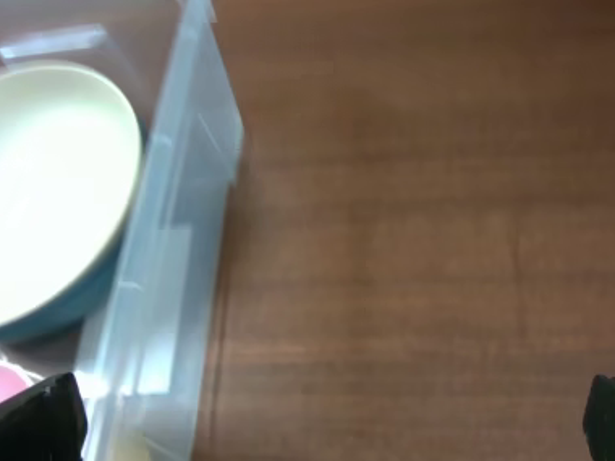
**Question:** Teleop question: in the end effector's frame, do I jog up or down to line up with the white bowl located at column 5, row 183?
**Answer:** down

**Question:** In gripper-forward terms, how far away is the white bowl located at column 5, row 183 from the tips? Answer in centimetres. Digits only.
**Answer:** 29.4

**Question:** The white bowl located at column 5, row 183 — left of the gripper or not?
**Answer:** yep

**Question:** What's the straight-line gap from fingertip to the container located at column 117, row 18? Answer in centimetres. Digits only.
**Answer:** 36.6

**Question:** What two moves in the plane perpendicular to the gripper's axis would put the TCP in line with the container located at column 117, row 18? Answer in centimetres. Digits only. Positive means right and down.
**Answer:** (-16.7, -4.0)

